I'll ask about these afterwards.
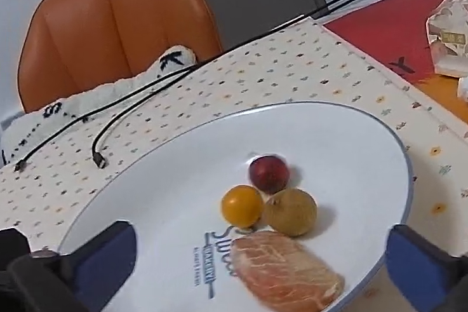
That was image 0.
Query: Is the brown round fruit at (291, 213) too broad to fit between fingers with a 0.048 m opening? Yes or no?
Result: no
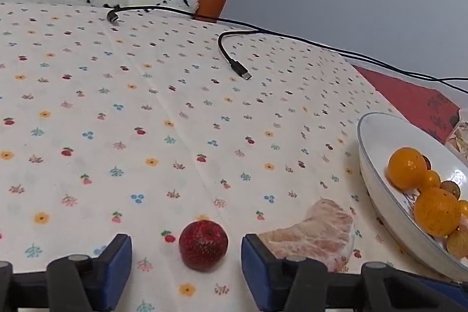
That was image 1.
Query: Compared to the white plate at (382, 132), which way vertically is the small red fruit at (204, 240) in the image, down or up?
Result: down
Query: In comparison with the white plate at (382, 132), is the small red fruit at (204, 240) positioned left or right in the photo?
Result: left
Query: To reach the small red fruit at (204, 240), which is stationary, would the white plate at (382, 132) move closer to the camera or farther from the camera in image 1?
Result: closer
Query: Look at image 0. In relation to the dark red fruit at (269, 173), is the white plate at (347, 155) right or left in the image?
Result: right
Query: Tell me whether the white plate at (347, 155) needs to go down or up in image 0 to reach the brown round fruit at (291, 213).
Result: down
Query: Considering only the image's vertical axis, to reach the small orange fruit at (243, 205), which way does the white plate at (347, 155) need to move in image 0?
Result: down
